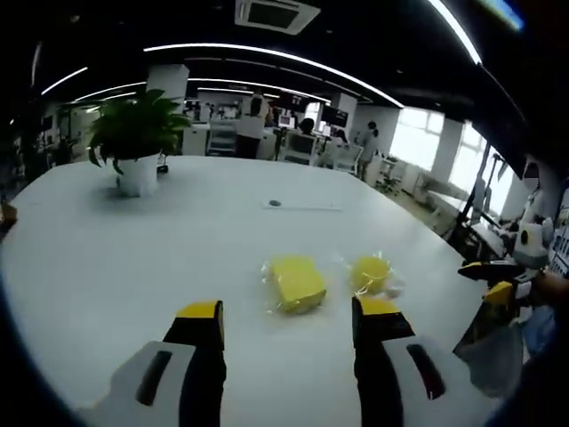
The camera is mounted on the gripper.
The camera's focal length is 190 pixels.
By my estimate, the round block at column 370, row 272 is 32.7 centimeters from the camera.
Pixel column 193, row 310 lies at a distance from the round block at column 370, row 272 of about 32.7 centimeters.
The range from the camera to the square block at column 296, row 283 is 27.5 centimeters.
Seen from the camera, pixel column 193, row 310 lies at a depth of 8.5 centimeters.
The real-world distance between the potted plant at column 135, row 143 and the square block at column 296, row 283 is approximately 53.5 centimeters.
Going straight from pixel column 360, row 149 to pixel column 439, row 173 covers 266.9 centimeters.
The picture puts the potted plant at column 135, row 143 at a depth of 36.4 centimeters.
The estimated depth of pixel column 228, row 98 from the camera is 532.3 centimeters.
